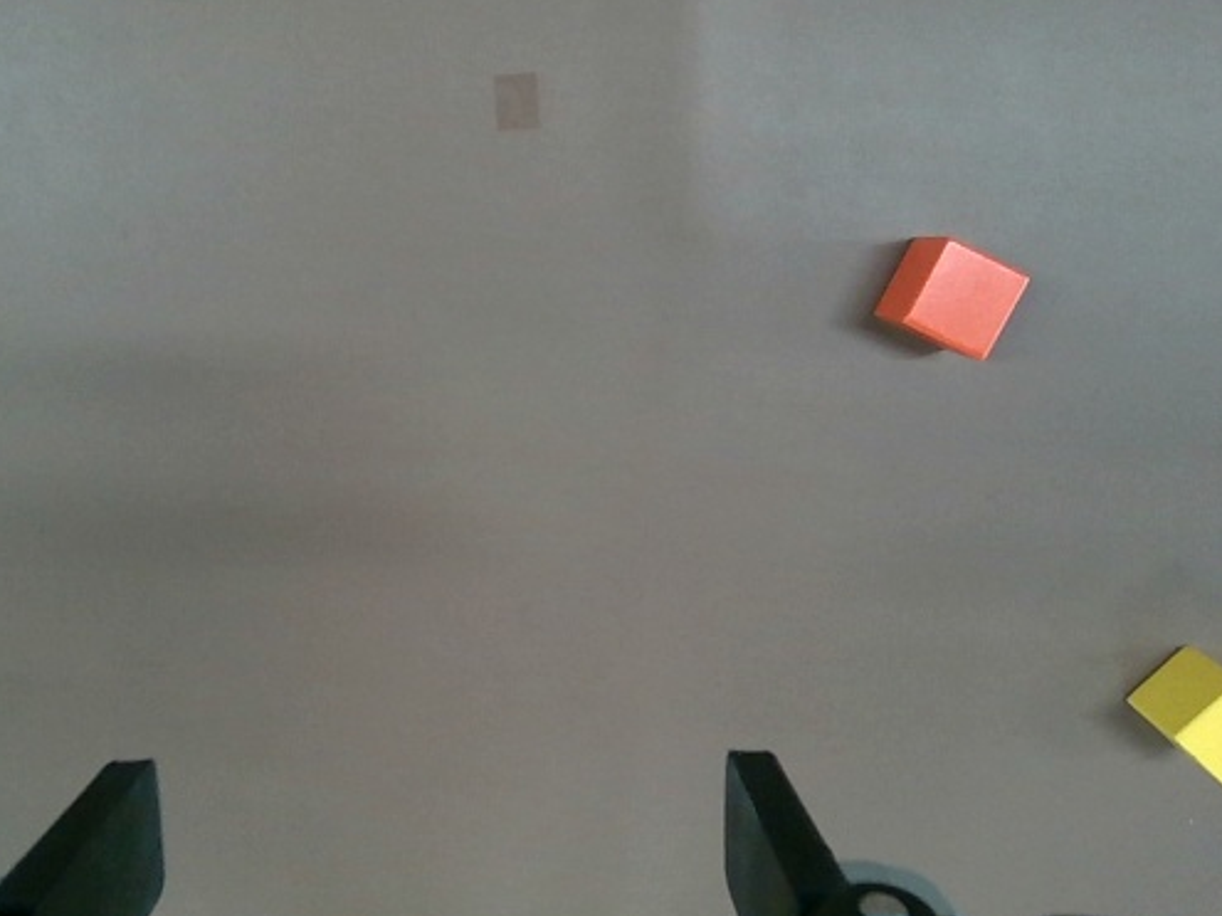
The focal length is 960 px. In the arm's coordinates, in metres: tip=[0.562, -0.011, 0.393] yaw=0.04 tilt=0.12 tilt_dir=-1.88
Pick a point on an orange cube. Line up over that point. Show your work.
Orange cube: pixel (954, 295)
Spot straight below the gripper: (519, 379)
Error right in the picture ~ 0.229 m
Error up in the picture ~ 0.048 m
Picture right, in the arm's axes = (cos(yaw), sin(yaw)) = (cos(0.04), sin(0.04)) = (0.999, 0.040)
Picture up, in the arm's axes = (-sin(yaw), cos(yaw)) = (-0.040, 0.999)
Move = error right * picture right + error up * picture up = 0.229 * (0.999, 0.040) + 0.048 * (-0.040, 0.999) = (0.227, 0.057) m
Target = tip + move = (0.562, -0.011) + (0.227, 0.057) = (0.789, 0.046) m
Distance to move = sqrt(0.227**2 + 0.057**2) = 0.234 m
Lined up before moving (within 0.02 m)? 0.234 >= 0.02, so no
